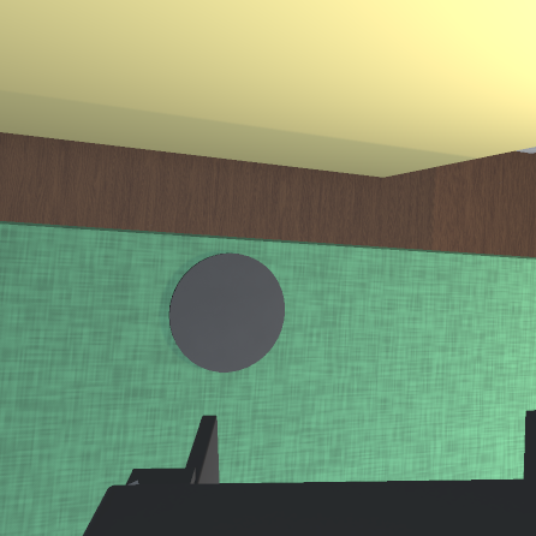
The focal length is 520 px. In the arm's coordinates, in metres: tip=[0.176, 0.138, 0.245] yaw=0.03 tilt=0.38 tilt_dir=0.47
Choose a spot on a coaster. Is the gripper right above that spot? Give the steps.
Coaster: at (226, 313)
Where the gripper would land: (204, 315)
Gap right in the image: about 0.017 m
Gap up in the image: about 0.000 m
Image right, in the arm's axes = (cos(yaw), sin(yaw)) = (cos(0.03), sin(0.03)) = (1.000, 0.030)
Image up, in the arm's axes = (-sin(yaw), cos(yaw)) = (-0.030, 1.000)
Move = gap right * image right + gap up * image up = 0.017 * (1.000, 0.030) + 0.000 * (-0.030, 1.000) = (0.017, 0.001) m
New position = tip + move = (0.176, 0.138) + (0.017, 0.001) = (0.193, 0.139) m
Distance to move = sqrt(0.017^2 + 0.001^2) = 0.017 m
Lined up (within 0.02 m)? 0.017 < 0.02, so yes
